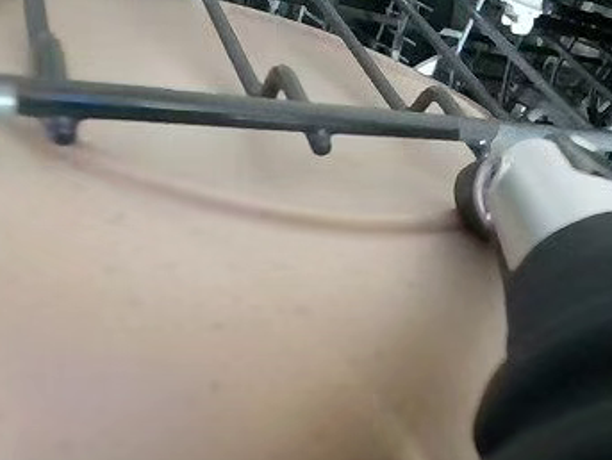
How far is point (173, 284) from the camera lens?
0.288 feet

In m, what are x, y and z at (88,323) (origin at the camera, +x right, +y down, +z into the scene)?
(-0.032, 0.014, 0.084)

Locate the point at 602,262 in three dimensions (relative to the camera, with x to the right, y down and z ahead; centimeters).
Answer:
(3.5, 0.4, 6.2)

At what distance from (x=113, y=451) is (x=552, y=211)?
0.236ft

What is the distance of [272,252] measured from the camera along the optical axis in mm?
94

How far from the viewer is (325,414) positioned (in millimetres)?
82

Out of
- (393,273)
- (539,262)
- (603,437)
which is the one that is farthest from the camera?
(393,273)

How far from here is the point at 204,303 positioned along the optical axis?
8.7 cm

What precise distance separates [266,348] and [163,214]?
0.093 ft

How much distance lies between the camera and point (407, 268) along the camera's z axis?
98mm

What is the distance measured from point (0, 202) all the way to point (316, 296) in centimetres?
5.1

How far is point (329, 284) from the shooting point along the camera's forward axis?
3.64 inches

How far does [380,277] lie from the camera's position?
0.313ft

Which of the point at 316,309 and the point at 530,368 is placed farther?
the point at 316,309

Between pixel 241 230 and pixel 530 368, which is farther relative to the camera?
pixel 241 230

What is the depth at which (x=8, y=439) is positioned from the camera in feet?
0.263

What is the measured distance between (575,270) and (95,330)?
0.067m
